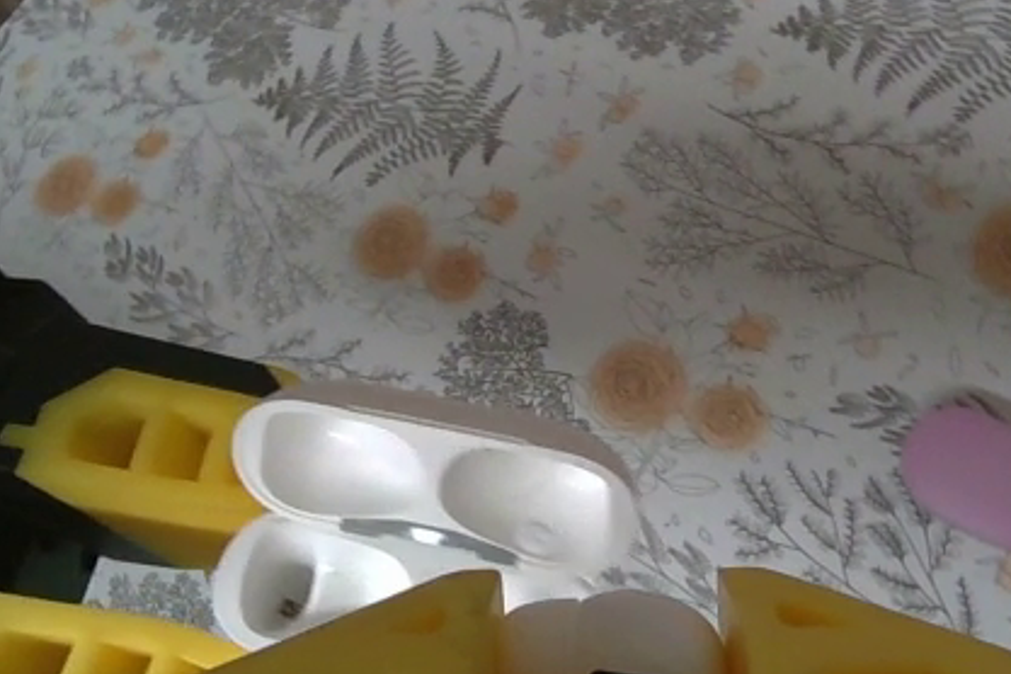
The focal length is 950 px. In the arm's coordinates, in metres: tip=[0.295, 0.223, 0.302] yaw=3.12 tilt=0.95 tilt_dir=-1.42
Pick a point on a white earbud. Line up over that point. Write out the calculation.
White earbud: at (604, 655)
Spot straight below the gripper: (610, 614)
Gap right in the picture ≈ 0.002 m
Gap up in the picture ≈ -0.005 m
Picture right, in the arm's axes = (cos(yaw), sin(yaw)) = (cos(3.12), sin(3.12)) = (-1.000, 0.022)
Picture up, in the arm's axes = (-sin(yaw), cos(yaw)) = (-0.022, -1.000)
Move = gap right × picture right + gap up × picture up = 0.002 × (-1.000, 0.022) + (-0.005) × (-0.022, -1.000) = (-0.002, 0.005) m
Target = tip + move = (0.295, 0.223) + (-0.002, 0.005) = (0.293, 0.228) m
Length of the move = √((-0.002)² + 0.005²) = 0.005 m
Lined up before moving (within 0.02 m)? 0.005 < 0.02, so yes
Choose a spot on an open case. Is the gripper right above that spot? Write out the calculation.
Open case: at (425, 510)
Spot straight below the gripper: (610, 614)
Gap right in the picture ≈ -0.034 m
Gap up in the picture ≈ 0.020 m
Picture right, in the arm's axes = (cos(yaw), sin(yaw)) = (cos(3.12), sin(3.12)) = (-1.000, 0.022)
Picture up, in the arm's axes = (-sin(yaw), cos(yaw)) = (-0.022, -1.000)
Move = gap right × picture right + gap up × picture up = -0.034 × (-1.000, 0.022) + 0.020 × (-0.022, -1.000) = (0.034, -0.021) m
Target = tip + move = (0.295, 0.223) + (0.034, -0.021) = (0.329, 0.202) m
Length of the move = √(0.034² + (-0.021)²) = 0.040 m
Lined up (within 0.02 m)? 0.040 ≥ 0.02, so no
